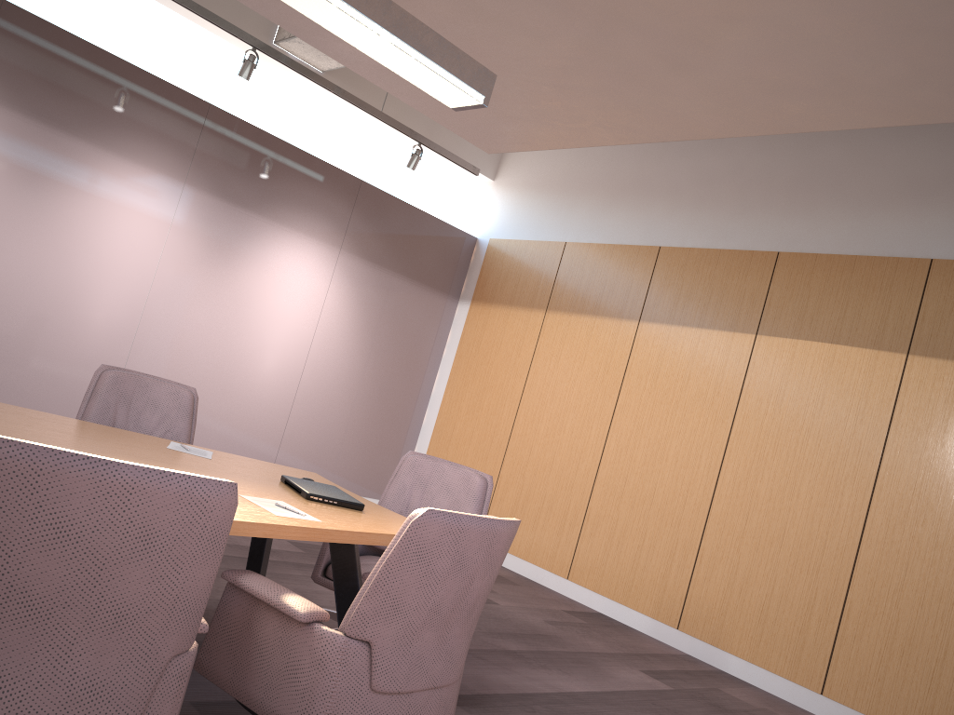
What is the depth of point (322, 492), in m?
3.065
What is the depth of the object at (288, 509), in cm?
256.6
